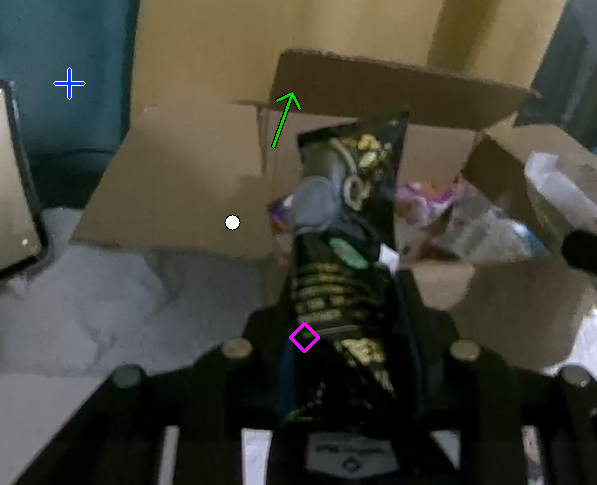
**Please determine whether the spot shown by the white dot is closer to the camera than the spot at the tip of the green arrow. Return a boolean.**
true

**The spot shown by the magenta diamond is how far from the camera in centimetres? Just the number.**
10.3

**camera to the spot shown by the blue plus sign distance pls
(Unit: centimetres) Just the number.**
30.2

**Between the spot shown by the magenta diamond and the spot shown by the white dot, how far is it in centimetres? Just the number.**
10.8

